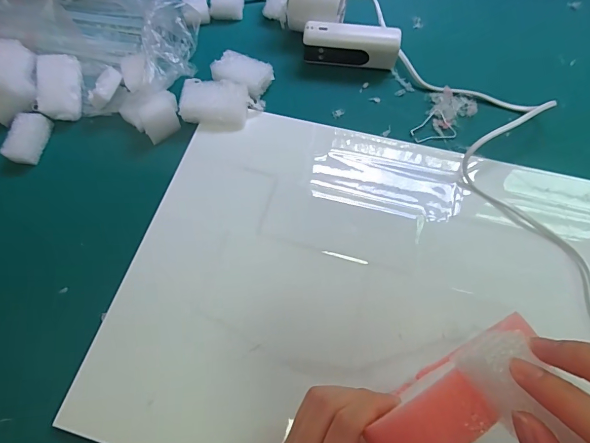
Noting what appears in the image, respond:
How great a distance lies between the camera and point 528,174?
1.085ft

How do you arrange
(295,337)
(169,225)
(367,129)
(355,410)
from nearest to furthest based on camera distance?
(355,410)
(295,337)
(169,225)
(367,129)

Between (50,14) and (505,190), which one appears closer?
(505,190)

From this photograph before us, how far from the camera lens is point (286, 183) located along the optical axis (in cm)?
33.7

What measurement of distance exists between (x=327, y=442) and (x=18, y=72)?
0.415 m

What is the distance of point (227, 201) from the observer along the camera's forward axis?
32.8 centimetres

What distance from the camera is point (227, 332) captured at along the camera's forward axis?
0.921 ft

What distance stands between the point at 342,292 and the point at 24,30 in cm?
43.5

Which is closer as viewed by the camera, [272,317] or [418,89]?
[272,317]

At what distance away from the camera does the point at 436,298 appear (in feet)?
0.944

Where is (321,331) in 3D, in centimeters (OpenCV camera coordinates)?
(2.0, 8.3, 28.4)

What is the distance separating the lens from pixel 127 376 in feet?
0.883

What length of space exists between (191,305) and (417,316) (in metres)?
0.173

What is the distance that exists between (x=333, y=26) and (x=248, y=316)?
0.951 feet

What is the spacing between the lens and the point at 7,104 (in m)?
0.364

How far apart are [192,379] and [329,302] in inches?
4.55

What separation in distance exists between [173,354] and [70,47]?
1.084 feet

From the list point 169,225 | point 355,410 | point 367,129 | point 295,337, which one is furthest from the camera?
point 367,129

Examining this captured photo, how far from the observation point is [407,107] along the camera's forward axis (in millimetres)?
380

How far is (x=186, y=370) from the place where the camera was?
272 mm

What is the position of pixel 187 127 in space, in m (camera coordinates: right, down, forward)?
(-0.108, -0.093, 0.375)

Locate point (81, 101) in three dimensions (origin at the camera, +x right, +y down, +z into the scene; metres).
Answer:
(-0.216, -0.121, 0.380)
